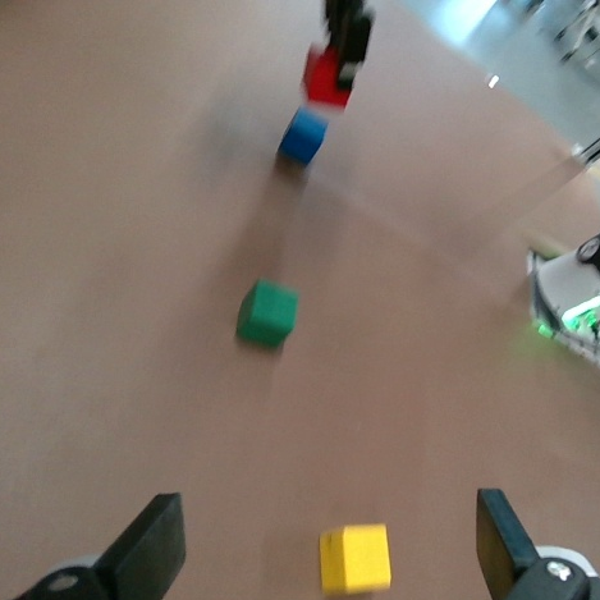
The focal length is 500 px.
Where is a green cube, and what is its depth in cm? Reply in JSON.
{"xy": [268, 314], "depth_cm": 52.8}
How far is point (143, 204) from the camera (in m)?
0.567
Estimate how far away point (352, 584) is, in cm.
44.5
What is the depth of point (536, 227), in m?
1.081
